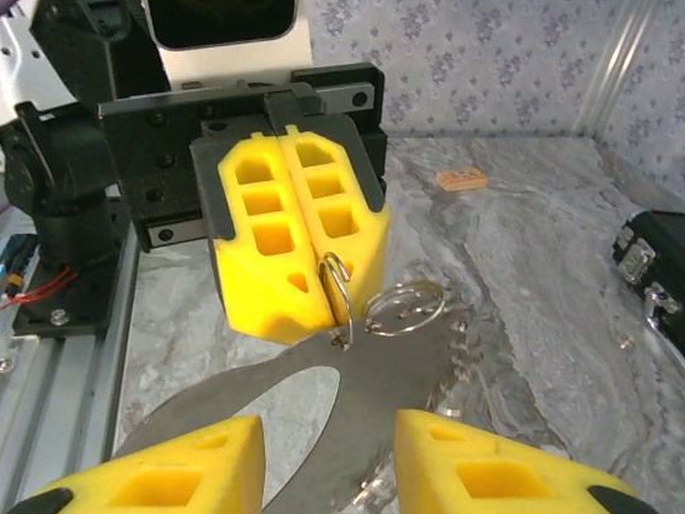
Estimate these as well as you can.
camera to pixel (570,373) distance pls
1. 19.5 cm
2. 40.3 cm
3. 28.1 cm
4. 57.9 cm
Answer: 2. 40.3 cm
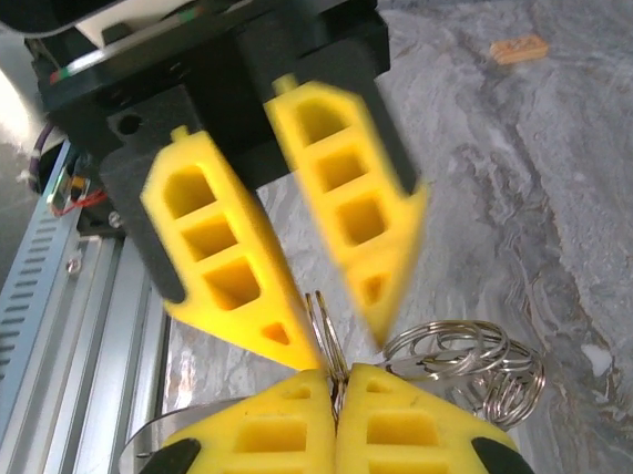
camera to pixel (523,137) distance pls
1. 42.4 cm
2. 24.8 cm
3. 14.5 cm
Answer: 1. 42.4 cm
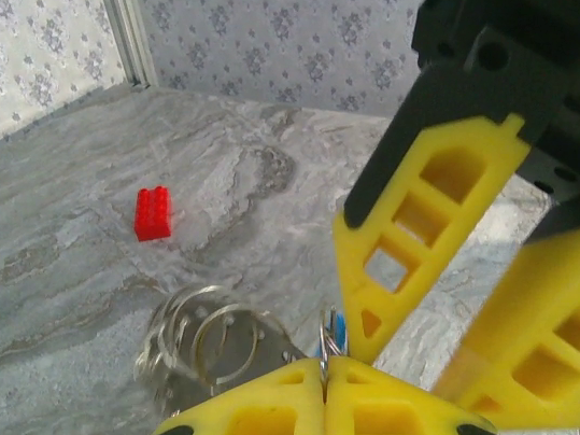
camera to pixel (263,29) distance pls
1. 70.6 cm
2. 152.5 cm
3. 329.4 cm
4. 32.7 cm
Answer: 1. 70.6 cm
